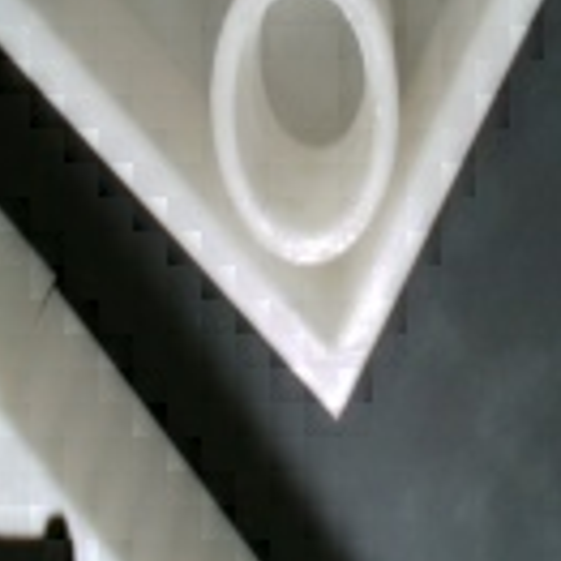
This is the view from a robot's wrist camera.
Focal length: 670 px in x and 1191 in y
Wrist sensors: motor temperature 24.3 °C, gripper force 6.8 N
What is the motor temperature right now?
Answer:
The motor temperature is 24.3 °C.
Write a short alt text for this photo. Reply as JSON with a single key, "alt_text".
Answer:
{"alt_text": "Blurry close-up of an off-white part with a pointed corner and a round tube inside it, over a dark grey surface"}
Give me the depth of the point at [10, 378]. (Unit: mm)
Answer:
about 145 millimetres
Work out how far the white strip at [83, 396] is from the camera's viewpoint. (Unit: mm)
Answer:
about 155 millimetres
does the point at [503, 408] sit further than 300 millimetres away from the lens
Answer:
no
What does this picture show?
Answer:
It shows a blurry close-up of an off-white, plastic-looking part with a V-shaped corner and a hollow tube inside it, against a dark grey surface, with another pale piece at the lower left.
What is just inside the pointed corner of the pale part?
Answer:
A hollow round tube
